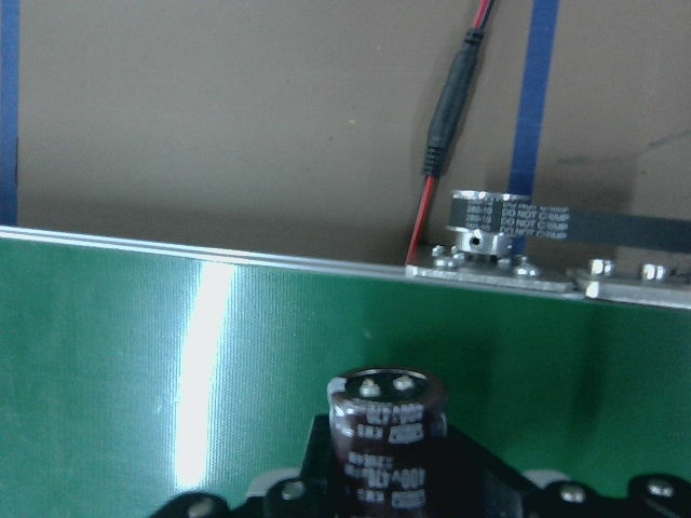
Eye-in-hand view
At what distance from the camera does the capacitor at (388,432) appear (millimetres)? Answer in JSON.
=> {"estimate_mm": 115}
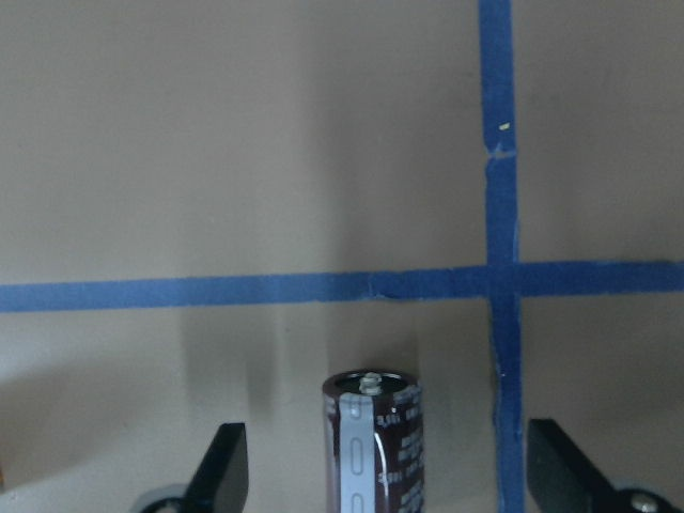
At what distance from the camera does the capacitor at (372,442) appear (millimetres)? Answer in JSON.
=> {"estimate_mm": 134}
